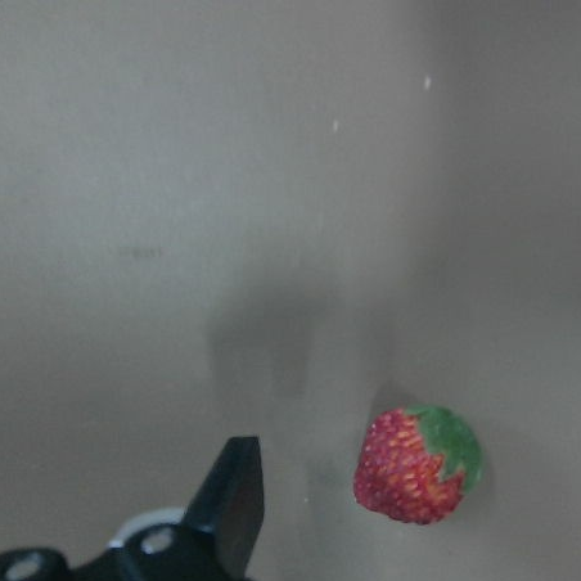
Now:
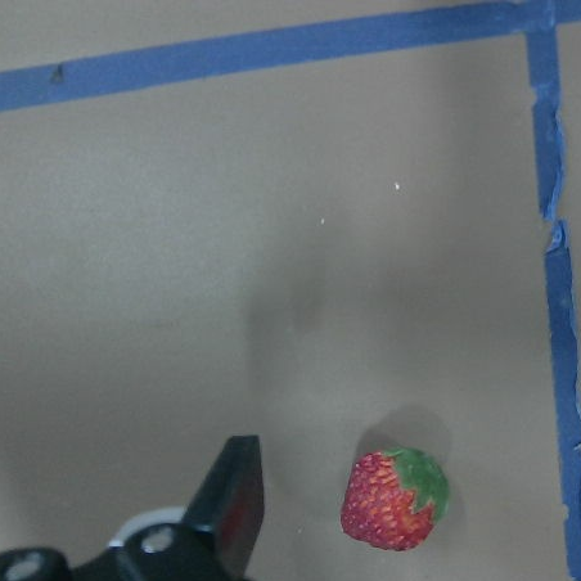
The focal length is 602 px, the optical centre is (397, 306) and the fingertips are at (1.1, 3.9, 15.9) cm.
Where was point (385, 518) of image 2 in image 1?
[407, 487]
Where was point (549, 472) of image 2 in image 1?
out of view
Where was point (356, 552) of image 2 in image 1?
[372, 524]
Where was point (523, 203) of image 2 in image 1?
[579, 110]
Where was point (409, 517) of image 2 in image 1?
[435, 486]
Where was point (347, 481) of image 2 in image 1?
[362, 443]
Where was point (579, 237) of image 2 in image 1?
out of view
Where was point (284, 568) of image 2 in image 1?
[288, 543]
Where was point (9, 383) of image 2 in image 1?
out of view
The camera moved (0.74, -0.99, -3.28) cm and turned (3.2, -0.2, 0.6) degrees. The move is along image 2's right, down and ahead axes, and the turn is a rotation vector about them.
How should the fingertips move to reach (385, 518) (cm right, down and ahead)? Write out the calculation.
In image 1: (407, 487)
Lens distortion: small
Without the rotation = (407, 487) rotated by (-3.2, 0.2, -0.6) degrees = (411, 524)
Disparity in x = 411 - 385 = 26 px
Pixels from centre = 411 - 397 = 14 px
Depth = (focal length · move right - pixels from centre · move ahead) / disparity = (602 · 0.74 - 14 · (-3.28)) / 26 = (445.48 - (-45.92)) / 26 = 491.4 / 26 = 18.9 cm
Right of the camera = (x - centre x) · depth / focal length = (385 - 397) · 18.9 / 602 = -0.4 cm
Down from the camera = (y - centre y) · depth / focal length = (518 - 306) · 18.9 / 602 = 6.7 cm
From the fingertips = (right, down, depth) - fingertips = (-0.4, 6.7, 18.9) - (1.1, 3.9, 15.9) = (-1.5, 2.8, 3.0) cm
Is that point where the fingertips would close? no
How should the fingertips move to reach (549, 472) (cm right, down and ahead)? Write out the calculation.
In image 1: out of view, so can't triangulate
Estimated depth ≈ 22.1 cm
Right of the camera = (x - centre x) · depth / focal length = (549 - 397) · 22.1 / 602 = 5.6 cm
Down from the camera = (y - centre y) · depth / focal length = (472 - 306) · 22.1 / 602 = 6.1 cm
From the fingertips = (right, down, depth) - fingertips = (5.6, 6.1, 22.1) - (1.1, 3.9, 15.9) = (4.5, 2.2, 6.2) cm
Is that point where the fingertips would close? no
